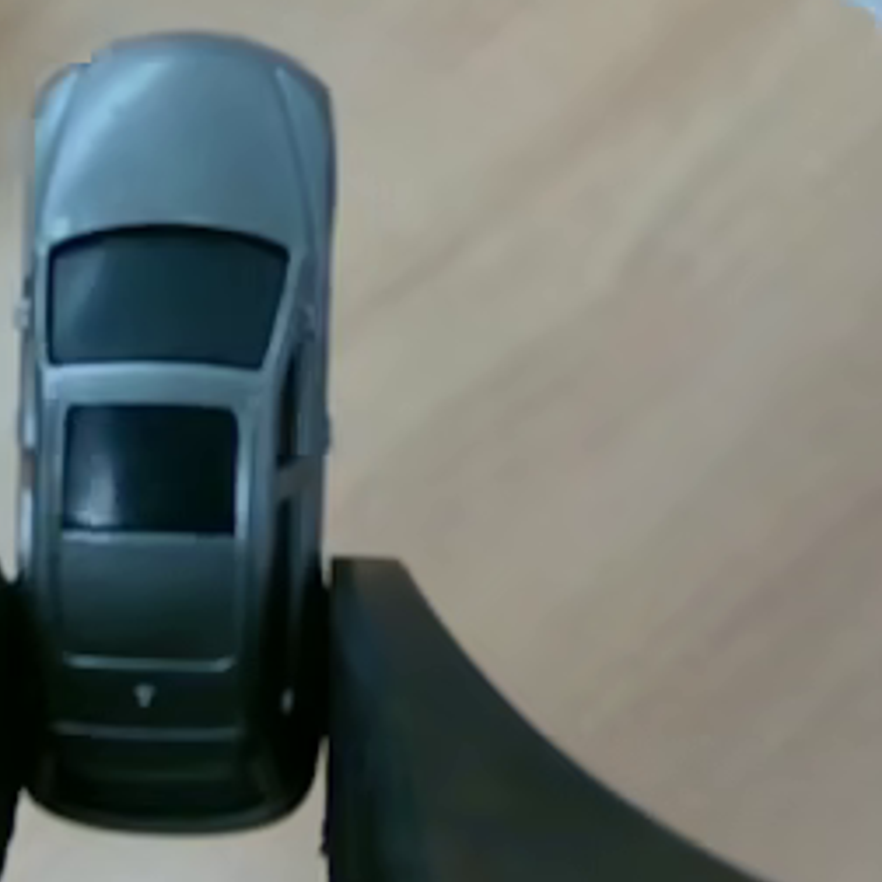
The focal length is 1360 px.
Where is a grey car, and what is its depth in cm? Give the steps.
Location: (187, 159)
Opposite edges: (163, 828), (184, 37)
Span in the image = √((184 − 163)² + (828 − 37)²) = 791 px
Real span ≈ 6.6 cm
Depth = focal length × real span ÷ span in the image = 1360 × 6.6 ÷ 791 = 11.3 cm
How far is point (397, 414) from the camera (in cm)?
27.1
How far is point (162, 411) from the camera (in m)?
0.108
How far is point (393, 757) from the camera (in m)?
0.078
